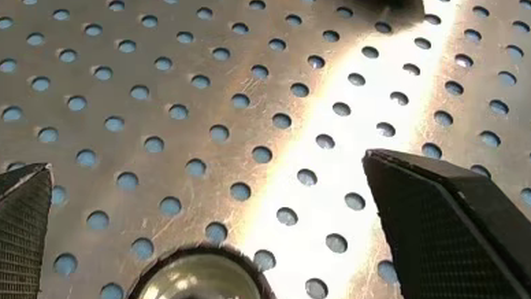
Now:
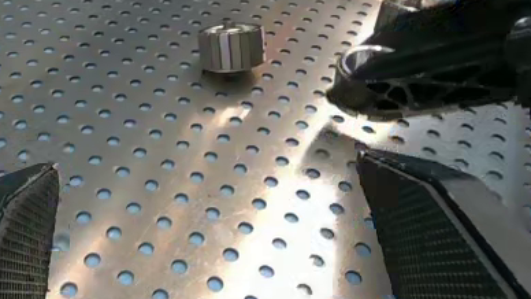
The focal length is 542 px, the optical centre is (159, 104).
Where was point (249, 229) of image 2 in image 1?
hidden
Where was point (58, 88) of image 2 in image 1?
[147, 12]
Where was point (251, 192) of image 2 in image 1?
hidden
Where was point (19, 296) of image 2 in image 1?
on the gripper
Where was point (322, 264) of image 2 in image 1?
out of view
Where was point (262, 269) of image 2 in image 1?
out of view
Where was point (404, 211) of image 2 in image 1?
on the gripper
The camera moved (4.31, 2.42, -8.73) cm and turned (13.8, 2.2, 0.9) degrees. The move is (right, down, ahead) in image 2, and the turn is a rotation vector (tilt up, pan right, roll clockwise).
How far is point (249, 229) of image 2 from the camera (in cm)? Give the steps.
Same point in image 1: hidden, so can't triangulate
Depth by eye ≈ 23.1 cm
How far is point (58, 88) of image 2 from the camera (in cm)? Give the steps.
Same point in image 1: (147, 12)
Lens distortion: small
Without the rotation = (147, 12) rotated by (-13.8, -2.2, -0.9) degrees = (126, 144)
Shift in x = 126 − 58 = 68 px
Pixels from centre = 126 − 159 = -33 px
Depth = (focal length × move right − pixels from centre × move ahead) ÷ shift = (542 × 4.31 − (-33) × (-8.73)) ÷ 68 = (2336.02 − 288.09) ÷ 68 = 2047.93 ÷ 68 = 30.1 cm
